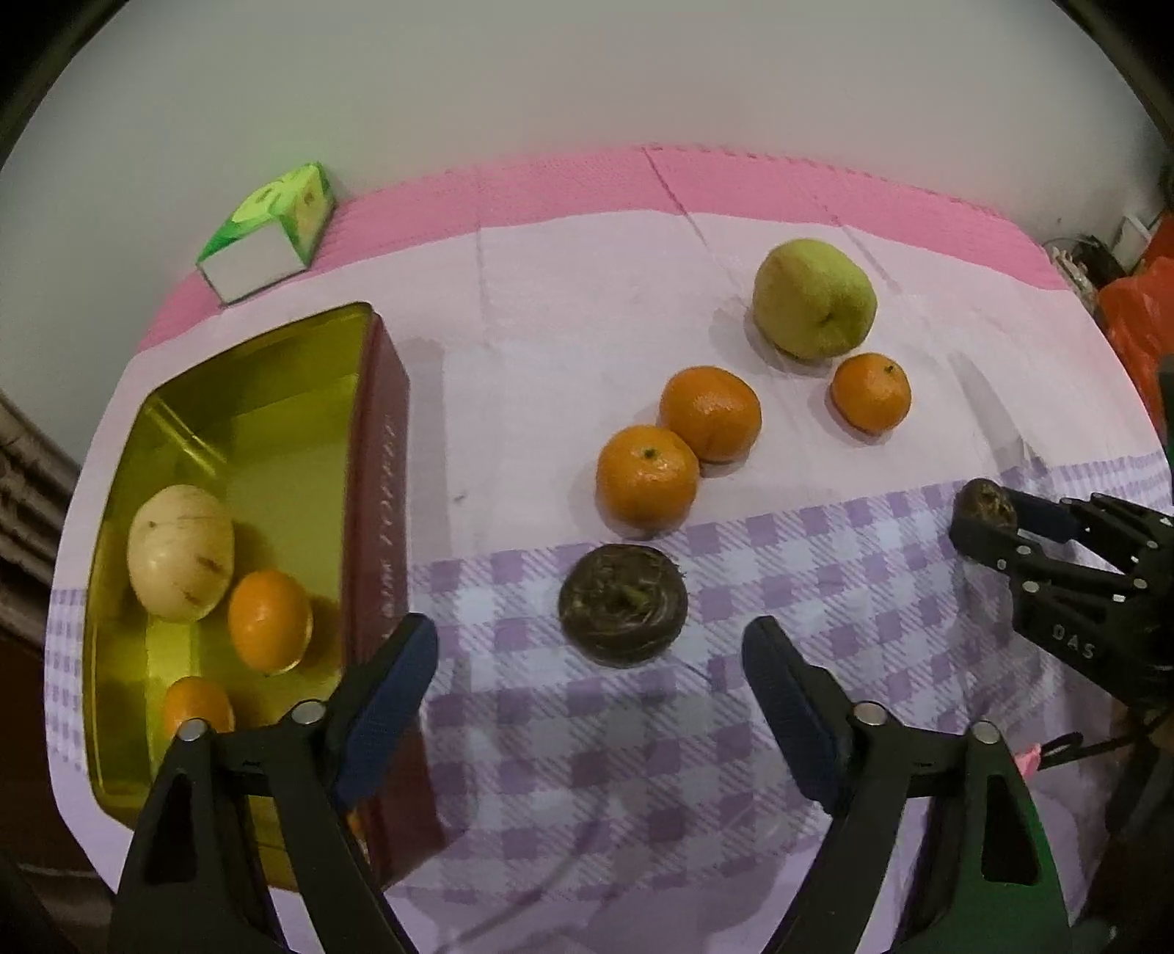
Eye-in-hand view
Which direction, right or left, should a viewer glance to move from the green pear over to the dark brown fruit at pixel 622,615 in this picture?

Left.

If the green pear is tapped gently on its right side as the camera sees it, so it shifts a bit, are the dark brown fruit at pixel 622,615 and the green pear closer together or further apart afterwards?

Closer together.

